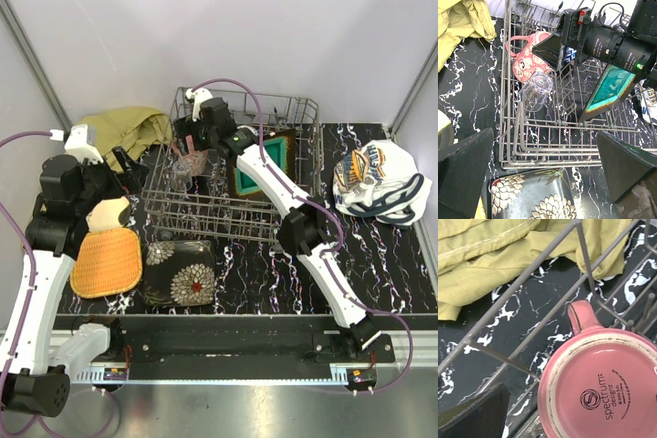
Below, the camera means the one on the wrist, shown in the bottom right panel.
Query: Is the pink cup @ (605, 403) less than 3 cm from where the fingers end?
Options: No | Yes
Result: Yes
